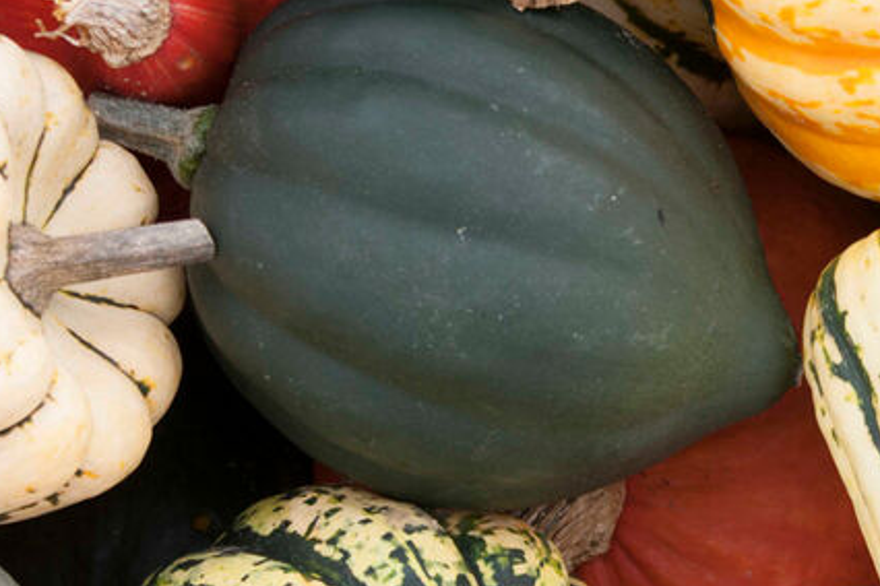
Need depth of point <145, 131> from the camera. Tell me briefly.

Point <145, 131> is at a depth of 22.0 inches.

Between the thick woody stem seen at <98, 256> and point <482, 401>, how far is it? Answer in a sentence.

A string stretched from point <482, 401> to the thick woody stem seen at <98, 256> would measure 4.1 inches.

I need to know if point <517, 333> is closer than 35 inches to the camera. Yes or no?

Yes

What's the depth to the thick woody stem seen at <98, 256>? Answer in a sentence.

The depth of the thick woody stem seen at <98, 256> is 19.7 inches.

Judging from the image, how far is point <517, 333> from point <145, 131>? Answer in a sentence.

A string stretched from point <517, 333> to point <145, 131> would measure 4.9 inches.

How far from the camera would you say point <672, 382> is? Tell me briefly.

Looking through the camera, point <672, 382> is about 21.0 inches away.

